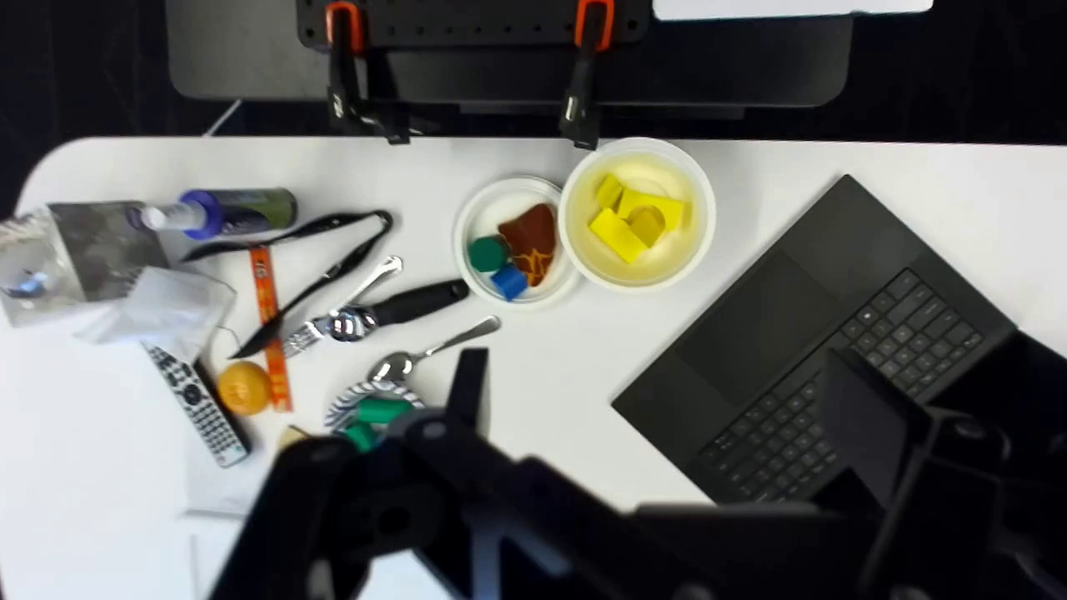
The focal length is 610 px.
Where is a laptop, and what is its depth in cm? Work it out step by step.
Position in the image: (743, 326)
Endpoints: (695, 482), (933, 249)
Apparent size = sqrt((933 - 695)^2 + (482 - 249)^2) = 333 px
Actual size: about 34.4 cm
Depth = focal length * actual size / apparent size = 610 * 34.4 / 333 = 63.0 cm
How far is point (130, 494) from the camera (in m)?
0.858
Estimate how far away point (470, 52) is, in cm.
52.6
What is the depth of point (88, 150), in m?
0.776
